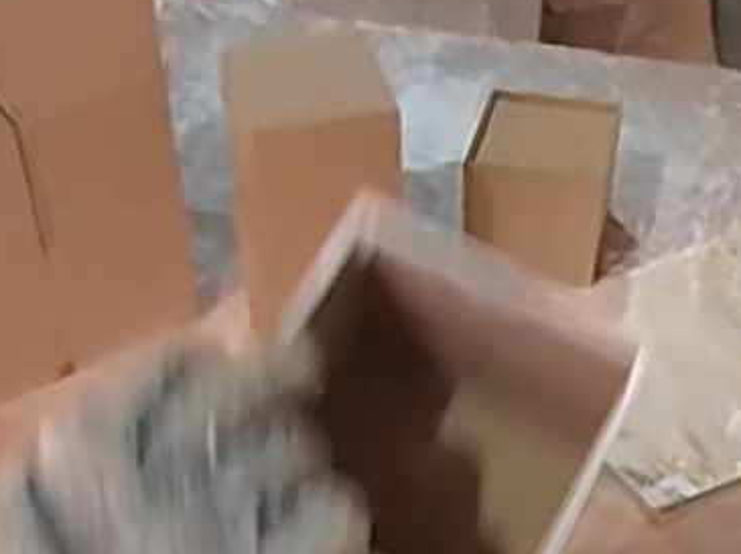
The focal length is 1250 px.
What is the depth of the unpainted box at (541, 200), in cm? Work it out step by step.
Opposite edges: (546, 95), (546, 277)
True span ≈ 15.2 cm
Span in pixels = 277 - 95 = 182 px
Distance = focal length × true span / span in pixels = 1250 × 15.2 / 182 = 104.4 cm
